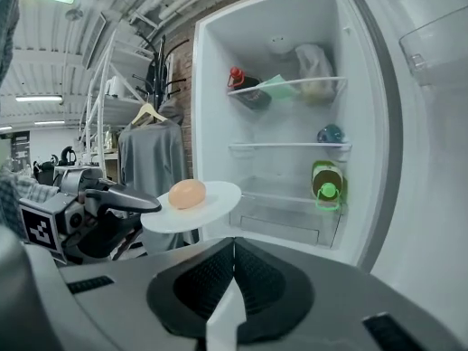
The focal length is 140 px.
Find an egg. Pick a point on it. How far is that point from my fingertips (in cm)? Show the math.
Where the fingertips would meet: at (226, 238), depth ≈ 10.7 cm
Egg: at (189, 192), depth ≈ 18.1 cm
Forward = object depth - fingertip depth = 18.1 - 10.7 = 7.4 cm
Right of the fingertips ≈ -5.5 cm
Down from the fingertips ≈ -2.8 cm
Straight-line distance = √(forward² + right² + down²) = √(7.4² + (-5.5)² + (-2.8)²) = 9.6 cm
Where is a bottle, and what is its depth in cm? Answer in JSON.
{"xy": [257, 99], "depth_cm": 54.8}
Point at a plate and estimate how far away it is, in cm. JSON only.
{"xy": [214, 206], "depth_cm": 17.7}
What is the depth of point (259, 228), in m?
0.455
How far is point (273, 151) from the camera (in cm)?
70.8
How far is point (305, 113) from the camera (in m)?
0.592
